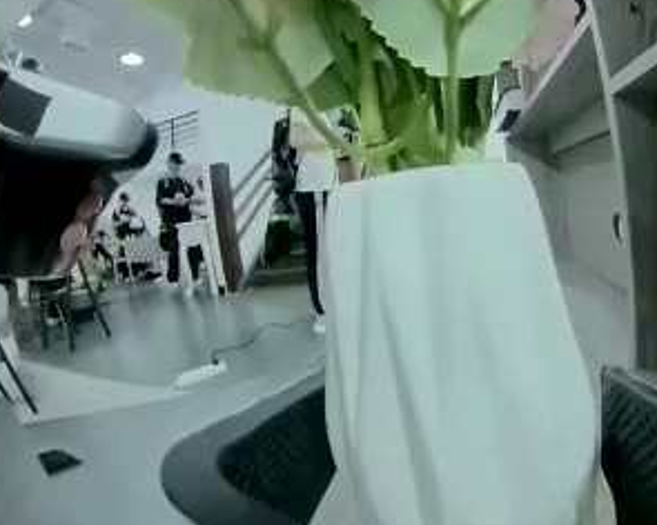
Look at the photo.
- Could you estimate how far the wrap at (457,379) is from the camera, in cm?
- 7.1 cm
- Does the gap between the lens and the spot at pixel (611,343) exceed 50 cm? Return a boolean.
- false
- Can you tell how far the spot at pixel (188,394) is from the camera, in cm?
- 154.0 cm
